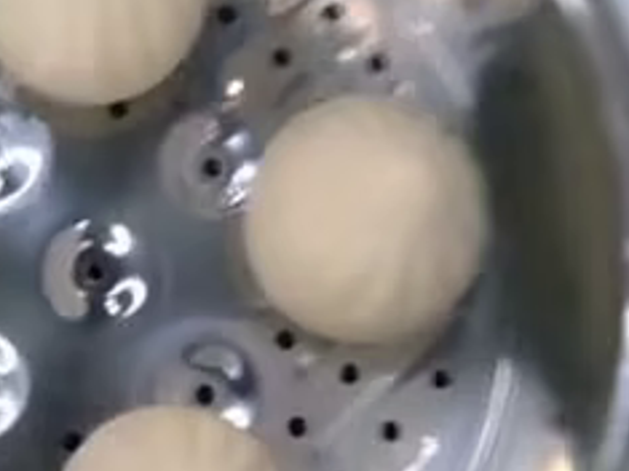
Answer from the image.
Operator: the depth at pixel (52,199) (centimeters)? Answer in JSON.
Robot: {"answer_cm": 26.9}
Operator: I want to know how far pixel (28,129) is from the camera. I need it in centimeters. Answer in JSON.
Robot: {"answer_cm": 27.2}
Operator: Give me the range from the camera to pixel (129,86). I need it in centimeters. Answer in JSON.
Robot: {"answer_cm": 25.6}
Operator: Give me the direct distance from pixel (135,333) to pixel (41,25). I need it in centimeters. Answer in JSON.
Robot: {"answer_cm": 9.3}
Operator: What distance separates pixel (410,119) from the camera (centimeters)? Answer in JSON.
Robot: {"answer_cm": 27.4}
